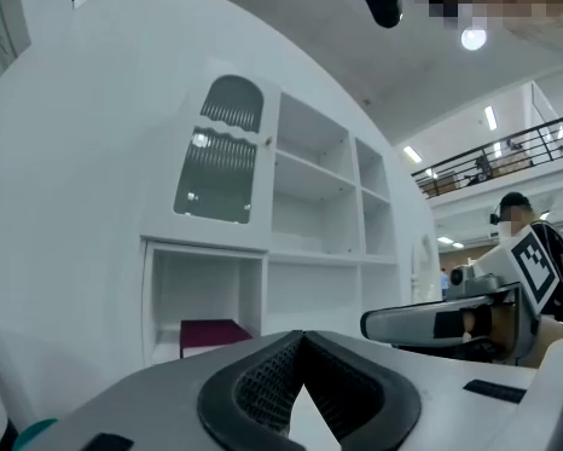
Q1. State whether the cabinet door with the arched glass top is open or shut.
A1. Shut

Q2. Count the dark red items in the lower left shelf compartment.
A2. One

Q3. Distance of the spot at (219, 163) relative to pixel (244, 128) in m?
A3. Approximately 0.149 metres

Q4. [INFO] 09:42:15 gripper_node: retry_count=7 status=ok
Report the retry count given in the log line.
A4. 7

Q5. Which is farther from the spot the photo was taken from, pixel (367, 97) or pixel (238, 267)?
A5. Pixel (367, 97)

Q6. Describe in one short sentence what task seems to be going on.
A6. A gripper seems to be handling items near a white shelf unit, perhaps to place or pick up something.

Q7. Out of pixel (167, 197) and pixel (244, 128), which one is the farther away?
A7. Pixel (244, 128)

